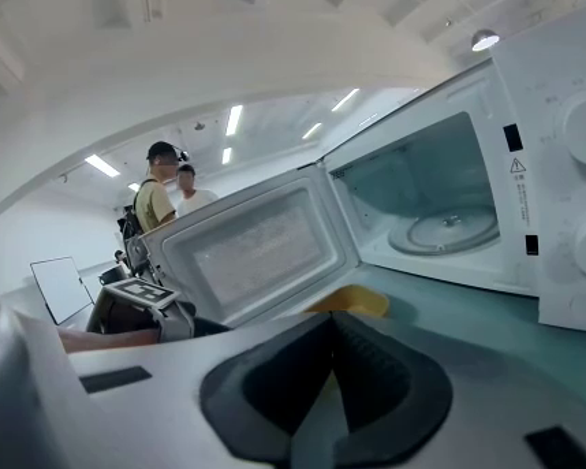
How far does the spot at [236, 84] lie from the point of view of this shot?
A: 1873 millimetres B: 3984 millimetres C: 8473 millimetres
A

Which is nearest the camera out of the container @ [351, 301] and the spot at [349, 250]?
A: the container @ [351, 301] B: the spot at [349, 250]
A

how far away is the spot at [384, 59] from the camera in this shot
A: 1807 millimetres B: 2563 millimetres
B

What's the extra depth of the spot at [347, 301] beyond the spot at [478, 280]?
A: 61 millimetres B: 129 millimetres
B

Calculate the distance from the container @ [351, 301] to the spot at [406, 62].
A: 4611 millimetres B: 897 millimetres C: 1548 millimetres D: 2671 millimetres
A

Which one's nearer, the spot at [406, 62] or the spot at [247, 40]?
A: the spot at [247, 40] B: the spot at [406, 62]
A

